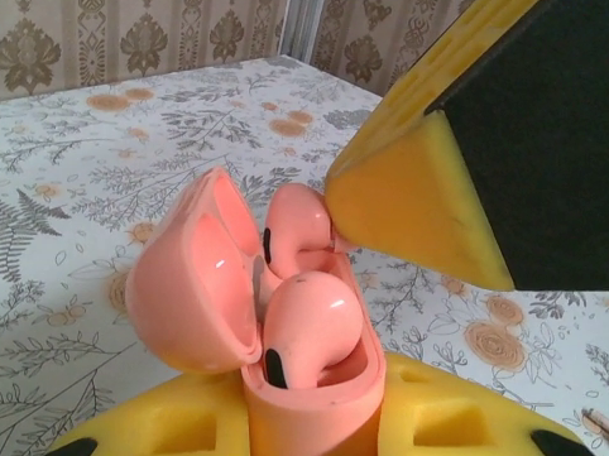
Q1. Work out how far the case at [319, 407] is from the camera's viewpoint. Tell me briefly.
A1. Roughly 0.064 m.

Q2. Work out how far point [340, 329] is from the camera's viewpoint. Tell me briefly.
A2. Roughly 0.072 m.

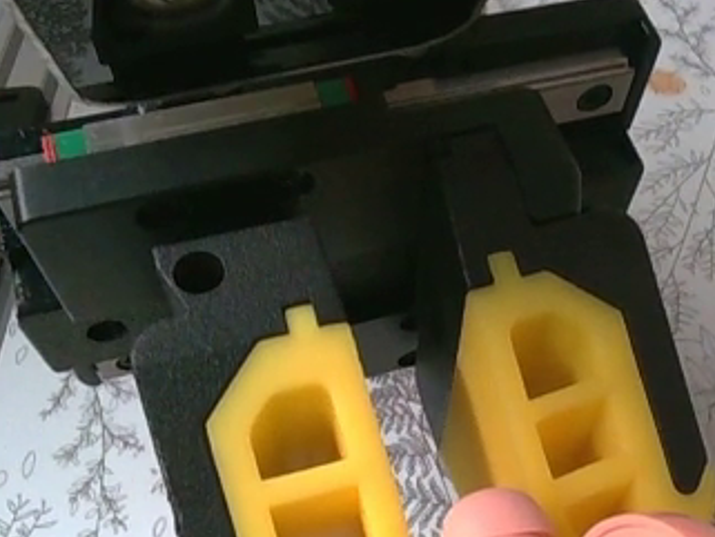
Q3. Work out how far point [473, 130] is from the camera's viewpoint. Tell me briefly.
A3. Roughly 0.141 m.

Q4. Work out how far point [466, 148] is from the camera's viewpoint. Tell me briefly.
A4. Roughly 0.139 m.

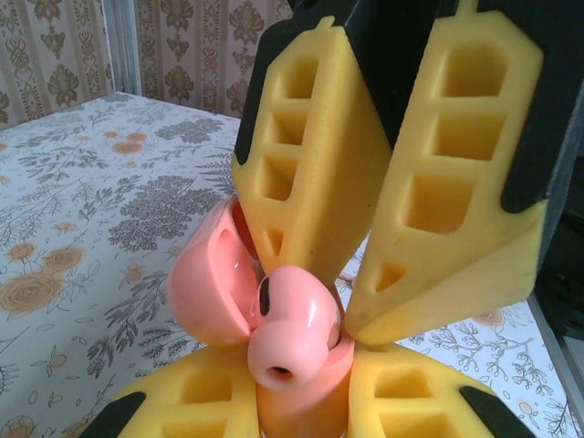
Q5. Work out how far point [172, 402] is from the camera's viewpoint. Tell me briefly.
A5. Roughly 0.060 m.

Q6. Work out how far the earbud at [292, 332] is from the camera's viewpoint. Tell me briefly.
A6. Roughly 0.056 m.

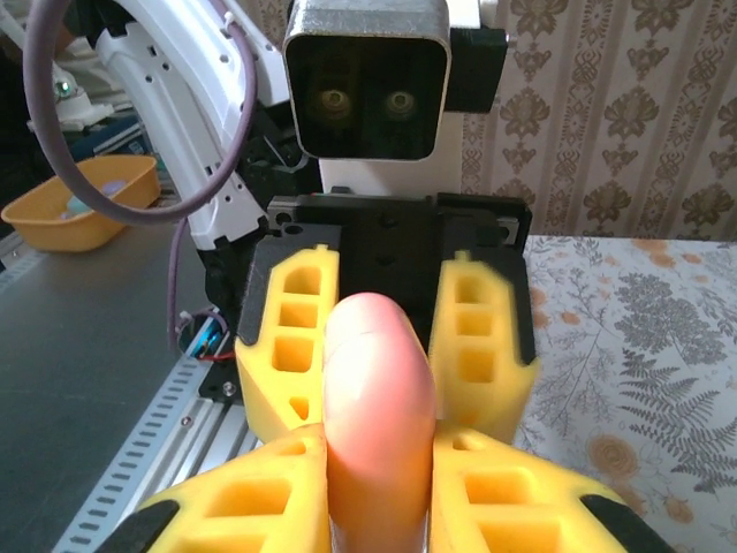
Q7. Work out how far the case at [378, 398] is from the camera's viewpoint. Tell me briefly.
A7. Roughly 0.076 m.

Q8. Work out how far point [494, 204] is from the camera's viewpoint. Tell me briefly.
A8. Roughly 0.167 m.

